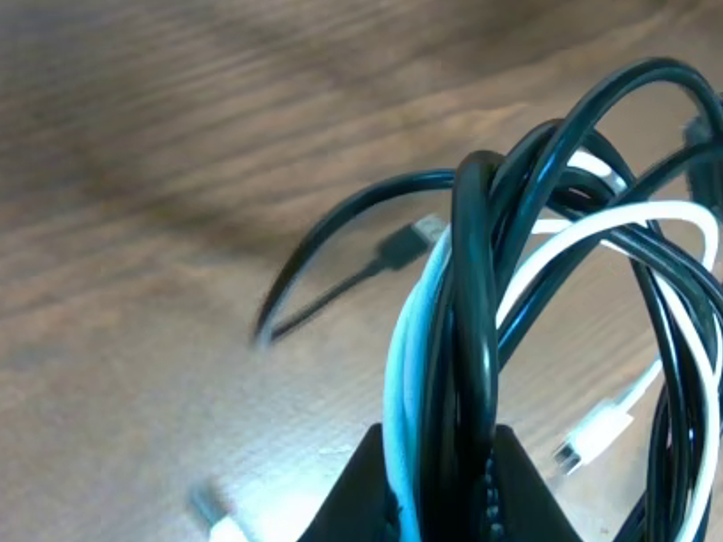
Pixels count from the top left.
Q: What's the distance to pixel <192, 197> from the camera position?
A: Close to 28.4cm.
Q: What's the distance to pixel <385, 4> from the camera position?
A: Close to 31.8cm.
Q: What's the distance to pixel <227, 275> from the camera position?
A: Close to 28.3cm.
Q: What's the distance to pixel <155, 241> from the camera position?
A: Close to 27.9cm.
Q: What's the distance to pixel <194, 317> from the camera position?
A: Close to 27.8cm.
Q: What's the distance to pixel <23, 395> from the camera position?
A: Close to 26.1cm.
